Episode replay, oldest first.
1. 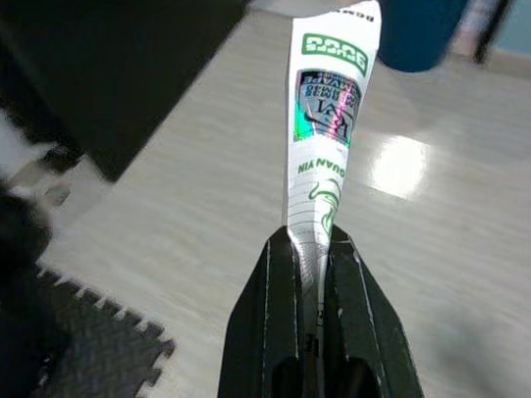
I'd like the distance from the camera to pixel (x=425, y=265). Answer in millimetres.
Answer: about 867 mm
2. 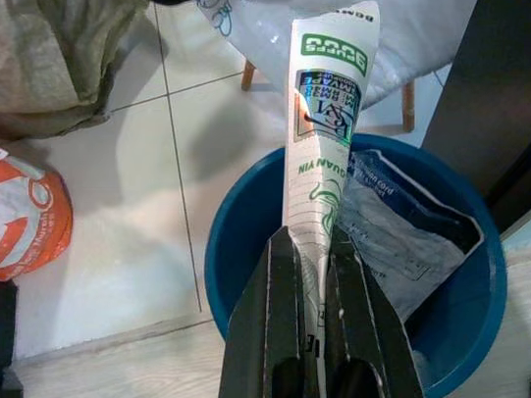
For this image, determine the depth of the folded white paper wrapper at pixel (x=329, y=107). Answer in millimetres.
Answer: about 115 mm
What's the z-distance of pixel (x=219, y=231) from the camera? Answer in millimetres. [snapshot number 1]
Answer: about 943 mm
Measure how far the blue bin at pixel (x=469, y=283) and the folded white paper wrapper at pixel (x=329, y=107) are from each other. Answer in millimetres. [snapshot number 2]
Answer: about 392 mm
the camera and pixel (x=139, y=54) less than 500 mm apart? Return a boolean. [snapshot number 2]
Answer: false
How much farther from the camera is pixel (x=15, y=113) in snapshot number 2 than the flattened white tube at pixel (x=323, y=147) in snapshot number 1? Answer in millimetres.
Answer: 624 mm
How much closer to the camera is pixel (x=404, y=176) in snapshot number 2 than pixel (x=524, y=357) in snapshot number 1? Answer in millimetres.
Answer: 340 mm
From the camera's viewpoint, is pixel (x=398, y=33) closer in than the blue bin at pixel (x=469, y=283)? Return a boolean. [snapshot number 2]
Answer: false
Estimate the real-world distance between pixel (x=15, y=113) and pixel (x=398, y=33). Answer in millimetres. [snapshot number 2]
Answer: about 663 mm
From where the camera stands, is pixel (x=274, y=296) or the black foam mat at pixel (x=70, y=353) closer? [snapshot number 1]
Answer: pixel (x=274, y=296)
